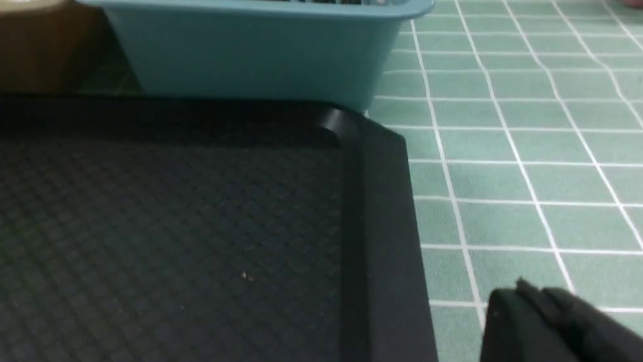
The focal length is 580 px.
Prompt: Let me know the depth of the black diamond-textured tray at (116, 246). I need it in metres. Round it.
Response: That's 0.31 metres.

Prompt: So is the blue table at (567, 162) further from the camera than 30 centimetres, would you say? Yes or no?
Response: Yes

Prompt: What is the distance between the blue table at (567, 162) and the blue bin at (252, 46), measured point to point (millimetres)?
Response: It comes to 218 millimetres.

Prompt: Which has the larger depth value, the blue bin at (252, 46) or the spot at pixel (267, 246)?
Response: The blue bin at (252, 46) is more distant.

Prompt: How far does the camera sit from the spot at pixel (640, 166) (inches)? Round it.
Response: 15 inches.

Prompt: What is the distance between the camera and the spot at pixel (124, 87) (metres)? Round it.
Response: About 0.46 metres from the camera.

